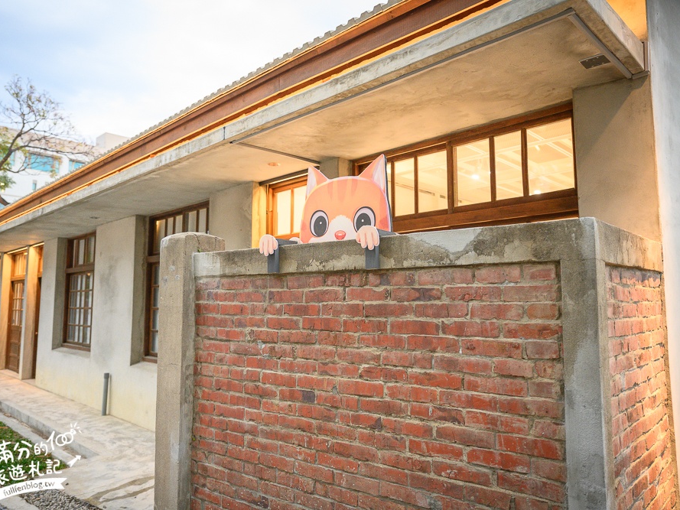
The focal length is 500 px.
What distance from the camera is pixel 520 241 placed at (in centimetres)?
252

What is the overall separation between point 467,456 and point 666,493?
1.52 meters

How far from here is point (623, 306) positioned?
2706 millimetres

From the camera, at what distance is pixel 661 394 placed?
10.6 feet

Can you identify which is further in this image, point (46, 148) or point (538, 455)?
point (46, 148)

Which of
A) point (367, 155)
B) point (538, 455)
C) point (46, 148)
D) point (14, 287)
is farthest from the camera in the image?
point (46, 148)

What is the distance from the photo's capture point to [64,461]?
634 cm

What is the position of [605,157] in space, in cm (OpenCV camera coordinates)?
(201, -74, 381)

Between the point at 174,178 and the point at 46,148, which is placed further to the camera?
the point at 46,148

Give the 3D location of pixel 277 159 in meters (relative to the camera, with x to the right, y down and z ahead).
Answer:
(-0.73, -1.11, 5.74)

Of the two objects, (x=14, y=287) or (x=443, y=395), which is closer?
(x=443, y=395)

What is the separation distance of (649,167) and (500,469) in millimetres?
2463

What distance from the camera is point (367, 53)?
4122mm

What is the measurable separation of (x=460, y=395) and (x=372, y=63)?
2492 mm

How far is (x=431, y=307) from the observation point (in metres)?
2.77

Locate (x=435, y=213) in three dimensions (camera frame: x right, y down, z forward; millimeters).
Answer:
(958, -415, 5008)

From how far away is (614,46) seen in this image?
10.7 feet

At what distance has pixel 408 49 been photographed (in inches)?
138

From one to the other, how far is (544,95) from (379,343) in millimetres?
2614

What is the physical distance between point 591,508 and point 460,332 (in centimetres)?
95

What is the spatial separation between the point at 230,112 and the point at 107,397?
20.9ft

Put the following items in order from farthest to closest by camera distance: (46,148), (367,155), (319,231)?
(46,148) > (367,155) > (319,231)

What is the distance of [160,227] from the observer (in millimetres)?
9168
